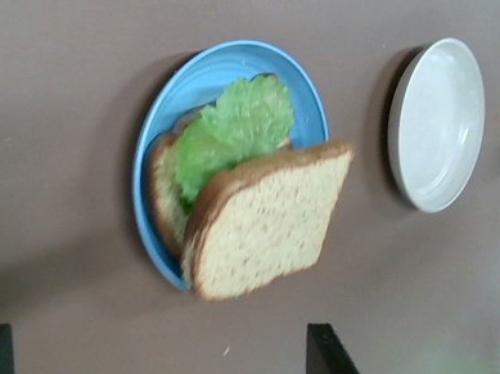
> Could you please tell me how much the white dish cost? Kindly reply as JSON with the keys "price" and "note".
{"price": null, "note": "The price can't be determined from the photo."}
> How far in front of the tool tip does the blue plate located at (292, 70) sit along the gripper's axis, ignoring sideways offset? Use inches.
10
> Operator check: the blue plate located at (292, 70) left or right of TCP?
right
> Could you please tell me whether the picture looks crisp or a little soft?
The picture looks a little soft, with slightly blurred edges and fine detail.
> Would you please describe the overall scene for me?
A sandwich made of bread slices with green lettuce sits on a blue plate, with one slice of bread hanging over the plate's edge. A white dish, which looks empty, is to the right on the same plain brownish-grey surface. Dark gripper tips are visible at the bottom of the view.
